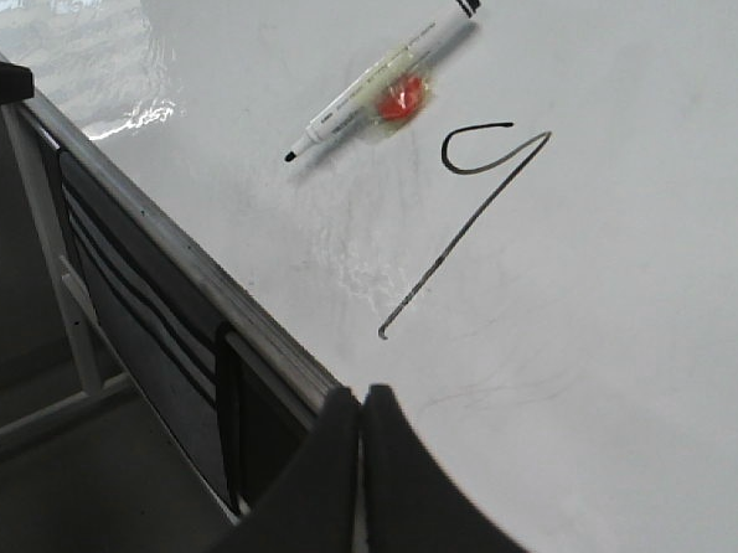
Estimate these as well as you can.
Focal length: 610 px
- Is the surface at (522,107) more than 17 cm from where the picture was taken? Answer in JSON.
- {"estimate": true}
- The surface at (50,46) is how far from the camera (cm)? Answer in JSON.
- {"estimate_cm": 60}
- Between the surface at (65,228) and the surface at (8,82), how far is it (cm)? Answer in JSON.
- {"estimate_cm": 65}
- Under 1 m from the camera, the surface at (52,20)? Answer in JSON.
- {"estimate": true}
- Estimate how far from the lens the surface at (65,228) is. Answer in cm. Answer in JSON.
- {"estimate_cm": 96}
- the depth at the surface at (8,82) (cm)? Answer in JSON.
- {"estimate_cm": 37}
